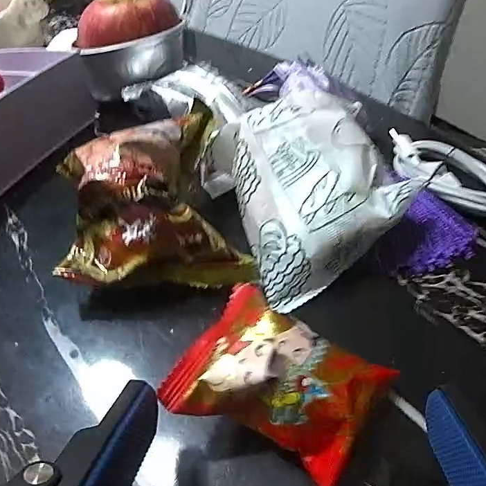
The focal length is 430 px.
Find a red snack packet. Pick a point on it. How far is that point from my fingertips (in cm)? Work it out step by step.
Where the fingertips would meet: pixel (286, 383), depth: about 13.1 cm
Red snack packet: pixel (260, 367), depth: about 11.6 cm
Ahead = object depth - fingertip depth = 11.6 - 13.1 = -1.5 cm
Right of the fingertips: about -0.7 cm
Down from the fingertips: about -0.8 cm
Distance = sqrt(ahead^2 + right^2 + down^2) = sqrt((-1.5)^2 + (-0.7)^2 + (-0.8)^2) = 1.8 cm
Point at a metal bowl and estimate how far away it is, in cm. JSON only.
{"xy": [114, 68], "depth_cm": 25.9}
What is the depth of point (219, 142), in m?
0.190
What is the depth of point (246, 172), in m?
0.179
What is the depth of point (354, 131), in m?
0.180
